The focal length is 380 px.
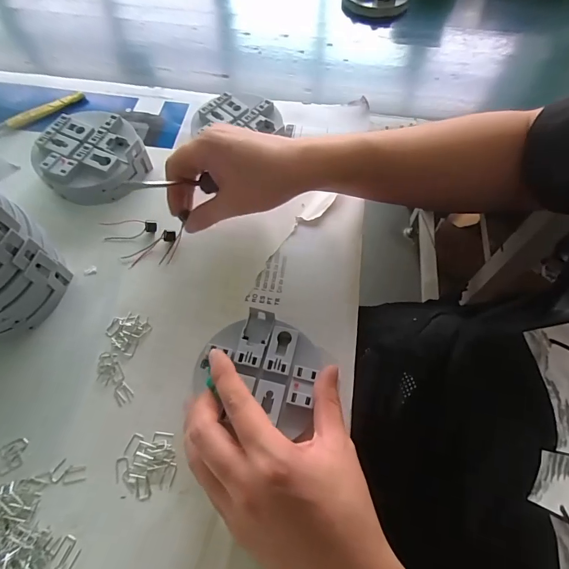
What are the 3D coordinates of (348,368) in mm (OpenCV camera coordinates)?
(53, 70, 320)

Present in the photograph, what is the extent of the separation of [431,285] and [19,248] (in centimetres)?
98.2

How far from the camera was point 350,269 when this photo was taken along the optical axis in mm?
356

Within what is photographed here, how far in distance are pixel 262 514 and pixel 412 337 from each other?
25.5 centimetres

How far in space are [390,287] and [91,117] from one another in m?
1.19

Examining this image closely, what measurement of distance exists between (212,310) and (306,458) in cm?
16.1

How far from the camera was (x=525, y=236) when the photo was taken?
0.60 meters

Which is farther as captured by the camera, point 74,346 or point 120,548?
point 74,346

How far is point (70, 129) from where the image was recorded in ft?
1.29

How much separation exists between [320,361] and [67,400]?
0.21m

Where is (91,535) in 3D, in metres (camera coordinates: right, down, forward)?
(-0.134, 0.174, 0.264)

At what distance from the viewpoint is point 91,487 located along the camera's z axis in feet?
0.91

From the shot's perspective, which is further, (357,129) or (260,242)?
(357,129)

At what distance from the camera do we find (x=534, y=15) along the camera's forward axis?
69.7 centimetres

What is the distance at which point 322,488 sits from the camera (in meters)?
0.22

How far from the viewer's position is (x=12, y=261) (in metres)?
0.28

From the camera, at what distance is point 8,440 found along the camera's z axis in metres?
0.29

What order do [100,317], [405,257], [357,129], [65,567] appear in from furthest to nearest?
1. [405,257]
2. [357,129]
3. [100,317]
4. [65,567]

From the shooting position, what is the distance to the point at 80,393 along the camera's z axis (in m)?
0.31

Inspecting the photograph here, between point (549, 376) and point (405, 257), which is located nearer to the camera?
point (549, 376)

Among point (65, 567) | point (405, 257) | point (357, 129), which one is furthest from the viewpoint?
point (405, 257)

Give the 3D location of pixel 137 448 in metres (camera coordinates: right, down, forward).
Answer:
(-0.111, 0.125, 0.290)

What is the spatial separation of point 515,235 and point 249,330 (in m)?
0.51
